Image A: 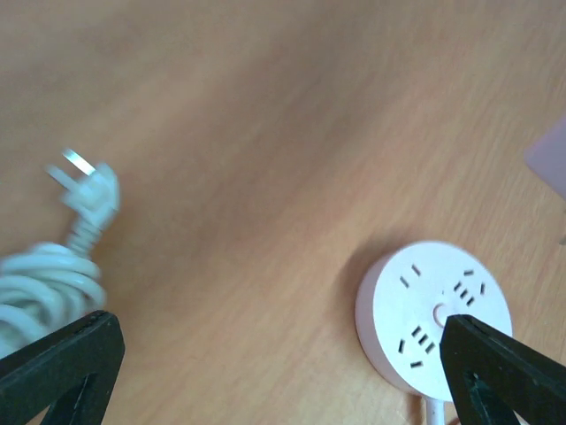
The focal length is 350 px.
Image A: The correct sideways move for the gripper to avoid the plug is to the right.
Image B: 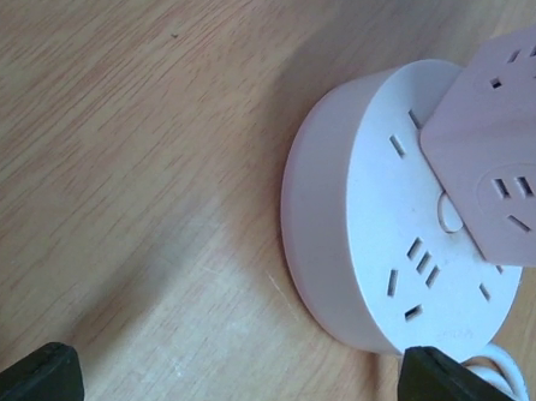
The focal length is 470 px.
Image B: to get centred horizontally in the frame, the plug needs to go left.
